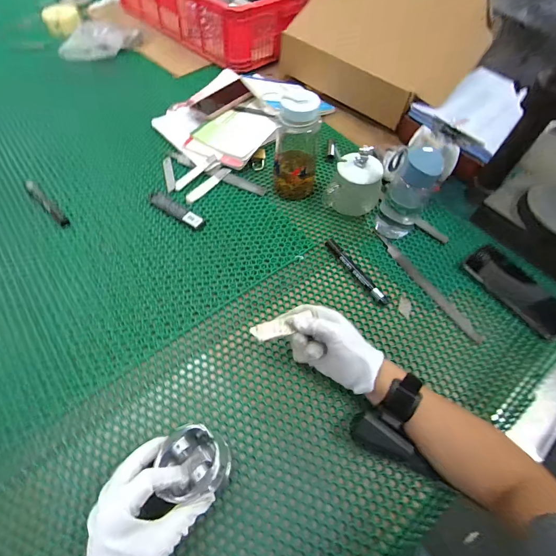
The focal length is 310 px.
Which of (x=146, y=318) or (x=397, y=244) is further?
(x=397, y=244)

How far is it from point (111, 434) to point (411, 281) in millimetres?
488

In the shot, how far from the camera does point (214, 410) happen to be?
41.1 centimetres

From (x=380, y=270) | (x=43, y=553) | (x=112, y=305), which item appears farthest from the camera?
(x=380, y=270)

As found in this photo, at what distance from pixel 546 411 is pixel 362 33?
0.869 metres

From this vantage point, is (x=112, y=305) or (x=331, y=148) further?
(x=331, y=148)

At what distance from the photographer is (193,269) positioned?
51.1cm

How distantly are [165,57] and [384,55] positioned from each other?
583 millimetres

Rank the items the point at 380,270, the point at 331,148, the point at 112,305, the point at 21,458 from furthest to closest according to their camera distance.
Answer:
1. the point at 331,148
2. the point at 380,270
3. the point at 112,305
4. the point at 21,458

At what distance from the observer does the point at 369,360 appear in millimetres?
376

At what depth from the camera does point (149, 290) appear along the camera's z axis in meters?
0.489

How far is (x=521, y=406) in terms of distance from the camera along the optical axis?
1.453ft

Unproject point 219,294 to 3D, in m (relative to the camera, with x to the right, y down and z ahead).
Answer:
(-0.092, 0.025, 0.491)

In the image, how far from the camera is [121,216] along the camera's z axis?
1.845ft

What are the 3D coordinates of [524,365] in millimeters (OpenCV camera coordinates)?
(359, 127, 459)

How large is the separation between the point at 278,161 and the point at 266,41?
0.488 meters

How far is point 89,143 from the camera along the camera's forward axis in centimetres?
66.7

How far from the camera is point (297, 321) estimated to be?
38.9 centimetres

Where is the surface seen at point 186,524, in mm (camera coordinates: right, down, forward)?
(-88, 236, 302)

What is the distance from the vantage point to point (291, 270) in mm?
523

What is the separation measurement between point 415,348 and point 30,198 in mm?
714

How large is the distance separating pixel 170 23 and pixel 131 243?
73.0 cm
